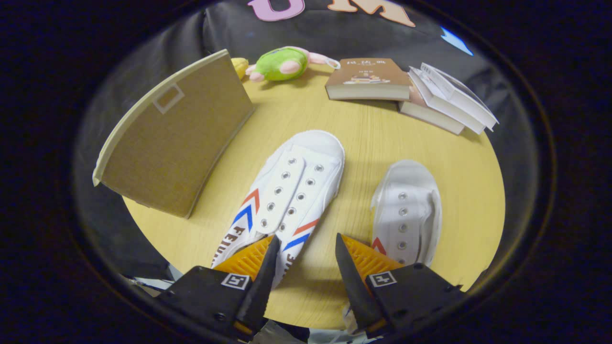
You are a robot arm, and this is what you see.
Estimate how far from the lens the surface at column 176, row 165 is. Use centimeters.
~15.5 centimeters.
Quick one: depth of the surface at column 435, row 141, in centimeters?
~21.9 centimeters.
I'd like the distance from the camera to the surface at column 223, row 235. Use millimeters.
~186 millimeters.
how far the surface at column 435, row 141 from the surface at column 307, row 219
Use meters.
~0.283 meters.
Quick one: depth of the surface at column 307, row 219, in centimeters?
~13.8 centimeters.
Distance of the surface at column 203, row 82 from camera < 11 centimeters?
No.
